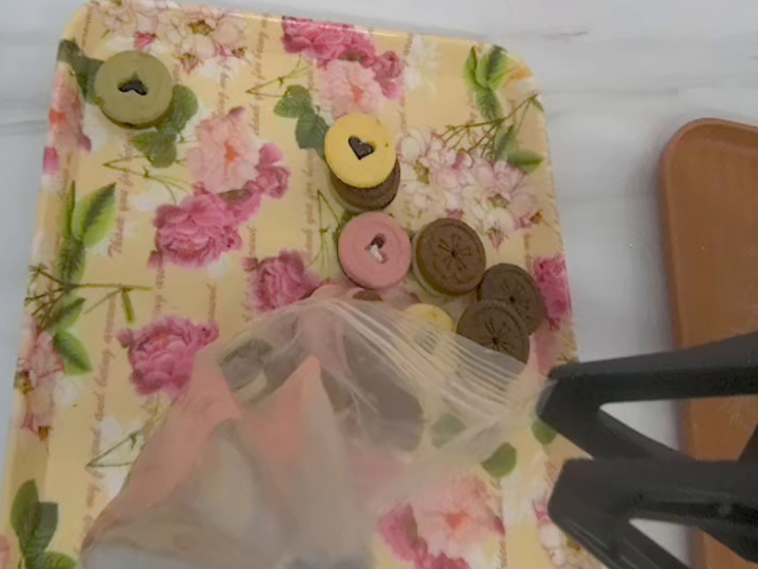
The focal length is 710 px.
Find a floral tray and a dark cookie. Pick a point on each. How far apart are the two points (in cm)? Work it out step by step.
Floral tray: at (190, 215), depth ≈ 27.9 cm
Dark cookie: at (450, 255), depth ≈ 28.8 cm
Offset across the image ≈ 10.5 cm
Depth offset = 28.8 − 27.9 = 0.9 cm
Total distance = √(offset across the image² + depth offset²) = √(10.5² + 0.9²) = 10.5 cm
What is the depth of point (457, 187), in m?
0.314
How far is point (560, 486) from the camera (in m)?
0.166
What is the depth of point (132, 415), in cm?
25.0
